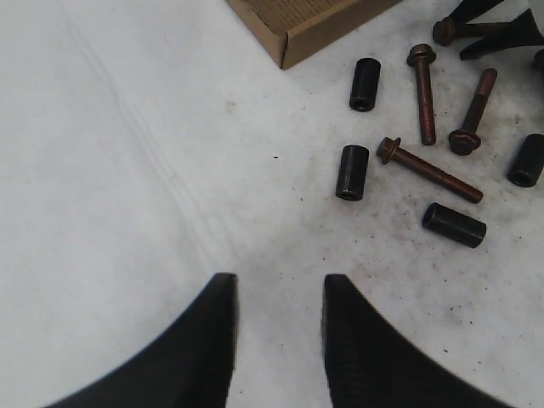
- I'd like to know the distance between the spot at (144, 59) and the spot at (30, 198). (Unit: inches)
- approx 4.7 inches
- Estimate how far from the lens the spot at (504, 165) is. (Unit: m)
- The depth is 0.285 meters.
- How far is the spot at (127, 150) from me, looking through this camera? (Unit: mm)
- Maybe 278 millimeters.
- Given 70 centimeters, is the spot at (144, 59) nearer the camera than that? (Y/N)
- Y
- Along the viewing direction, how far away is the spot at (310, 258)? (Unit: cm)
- 26.0 centimeters from the camera.
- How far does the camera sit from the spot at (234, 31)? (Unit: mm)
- It's about 310 millimeters away.
